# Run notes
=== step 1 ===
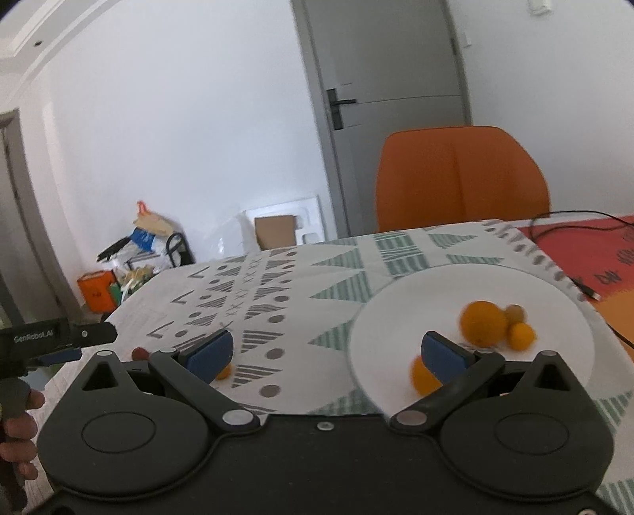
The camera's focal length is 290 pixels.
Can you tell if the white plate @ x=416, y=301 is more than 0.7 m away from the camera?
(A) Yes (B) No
(B)
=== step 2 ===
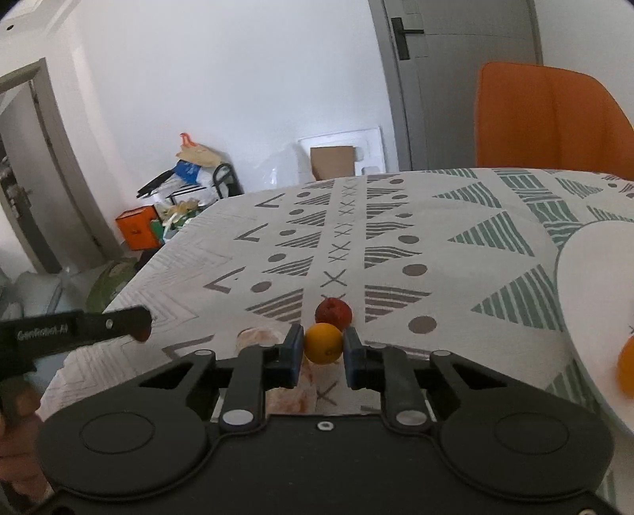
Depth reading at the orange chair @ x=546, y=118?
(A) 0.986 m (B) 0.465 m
(B)
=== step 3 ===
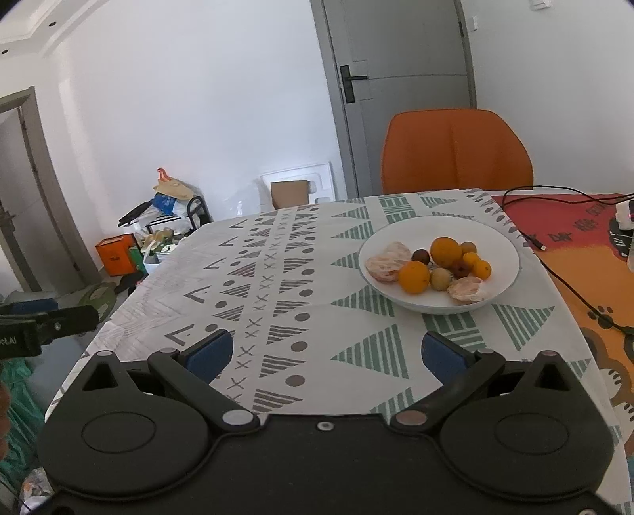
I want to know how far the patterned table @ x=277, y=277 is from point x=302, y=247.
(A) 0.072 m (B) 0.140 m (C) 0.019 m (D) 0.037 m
(A)
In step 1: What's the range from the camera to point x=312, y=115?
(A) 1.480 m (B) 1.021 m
(A)
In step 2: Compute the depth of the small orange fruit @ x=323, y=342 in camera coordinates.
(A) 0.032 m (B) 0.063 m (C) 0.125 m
(C)
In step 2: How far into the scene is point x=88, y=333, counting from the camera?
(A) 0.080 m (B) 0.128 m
(B)
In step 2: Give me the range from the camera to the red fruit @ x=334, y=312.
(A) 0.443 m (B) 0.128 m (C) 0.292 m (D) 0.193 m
(D)
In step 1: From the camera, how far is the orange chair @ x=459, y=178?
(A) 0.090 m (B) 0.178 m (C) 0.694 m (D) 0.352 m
(C)
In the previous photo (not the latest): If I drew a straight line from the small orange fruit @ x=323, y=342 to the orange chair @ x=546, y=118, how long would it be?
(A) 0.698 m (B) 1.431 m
(A)
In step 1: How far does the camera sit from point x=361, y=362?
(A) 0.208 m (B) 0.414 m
(A)
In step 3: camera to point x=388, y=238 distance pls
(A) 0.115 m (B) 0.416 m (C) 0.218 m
(B)
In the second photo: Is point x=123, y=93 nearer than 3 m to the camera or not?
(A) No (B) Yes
(B)
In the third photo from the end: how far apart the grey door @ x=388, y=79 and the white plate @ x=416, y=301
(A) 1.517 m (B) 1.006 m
(A)
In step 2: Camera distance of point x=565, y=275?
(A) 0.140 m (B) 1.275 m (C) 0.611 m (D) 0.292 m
(A)
